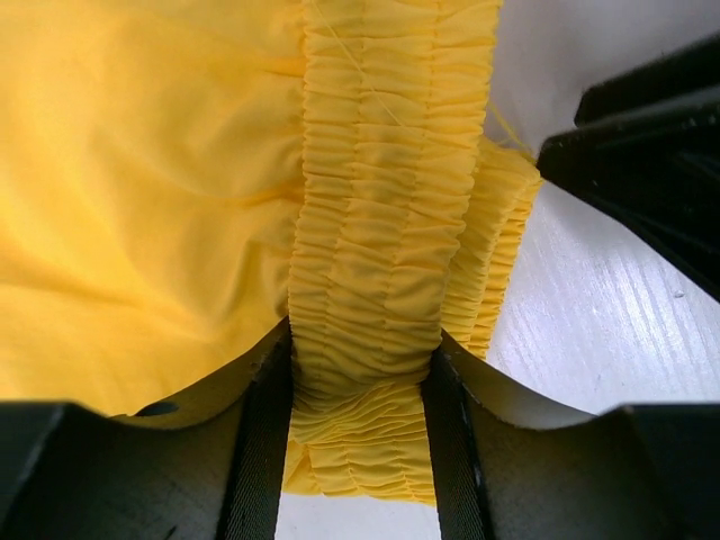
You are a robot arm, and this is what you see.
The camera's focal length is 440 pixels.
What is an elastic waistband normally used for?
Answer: It keeps a garment snugly in place around the waist.
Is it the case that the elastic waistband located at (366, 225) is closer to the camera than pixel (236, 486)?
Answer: No
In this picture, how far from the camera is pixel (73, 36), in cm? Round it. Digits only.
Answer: 14
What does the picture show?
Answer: A black gripper is pinching the gathered elastic band of a yellow fabric item on a white surface, with another black gripper tip at the right.
